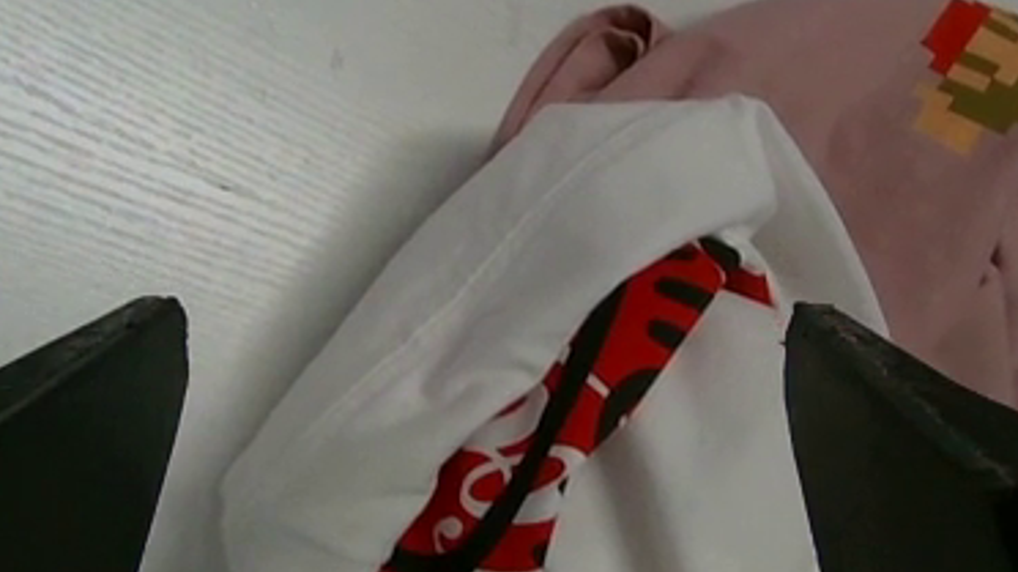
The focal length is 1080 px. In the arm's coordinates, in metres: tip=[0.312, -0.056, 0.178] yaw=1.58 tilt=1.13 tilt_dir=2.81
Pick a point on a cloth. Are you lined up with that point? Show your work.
Cloth: pixel (961, 127)
Spot straight below the gripper: (145, 339)
Gap right in the picture ≈ 0.254 m
Gap up in the picture ≈ 0.076 m
Picture right, in the arm's axes = (cos(yaw), sin(yaw)) = (cos(1.58), sin(1.58)) = (-0.009, 1.000)
Picture up, in the arm's axes = (-sin(yaw), cos(yaw)) = (-1.000, -0.009)
Move = gap right · picture right + gap up · picture up = 0.254 · (-0.009, 1.000) + 0.076 · (-1.000, -0.009) = (-0.078, 0.253) m
Target = tip + move = (0.312, -0.056) + (-0.078, 0.253) = (0.234, 0.197) m
Distance to move = √((-0.078)² + 0.253²) = 0.265 m
Lined up (within 0.02 m)? 0.265 ≥ 0.02, so no
